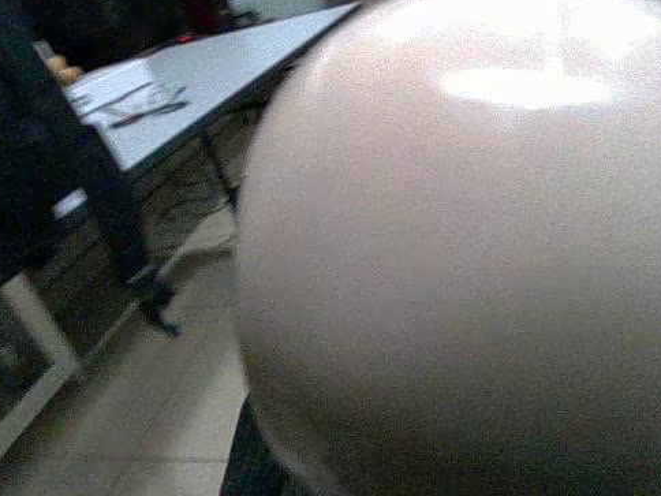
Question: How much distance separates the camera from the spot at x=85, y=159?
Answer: About 47.8 centimeters

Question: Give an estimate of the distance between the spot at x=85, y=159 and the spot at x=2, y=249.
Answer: About 10.9 centimeters

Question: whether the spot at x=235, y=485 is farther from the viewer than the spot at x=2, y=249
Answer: No

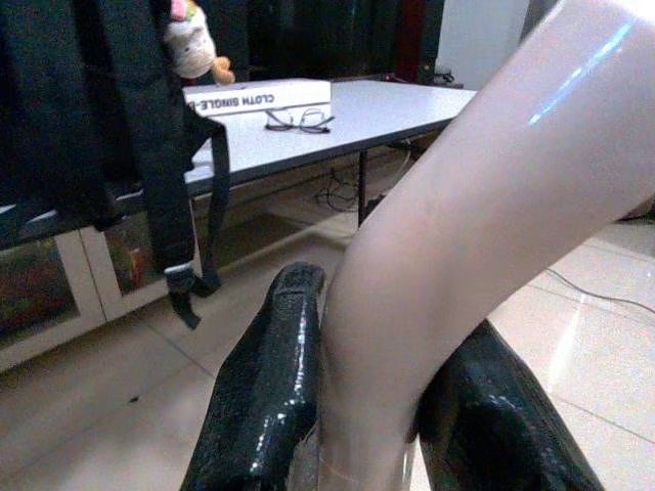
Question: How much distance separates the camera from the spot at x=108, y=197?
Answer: About 35.2 centimeters

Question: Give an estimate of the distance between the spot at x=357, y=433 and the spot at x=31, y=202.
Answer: About 43.9 centimeters

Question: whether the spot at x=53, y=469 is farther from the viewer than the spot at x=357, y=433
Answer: Yes

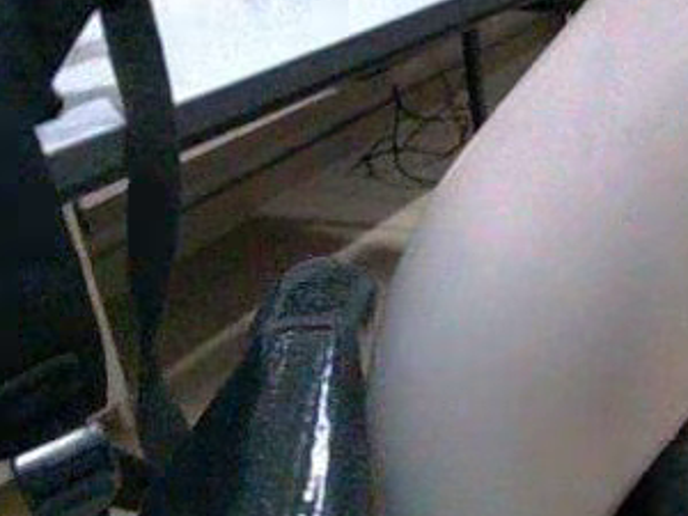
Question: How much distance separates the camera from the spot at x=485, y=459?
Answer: About 6.5 centimeters

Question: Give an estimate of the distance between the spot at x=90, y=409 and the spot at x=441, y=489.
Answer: About 25.4 centimeters

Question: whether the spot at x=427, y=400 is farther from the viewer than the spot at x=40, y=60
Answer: No

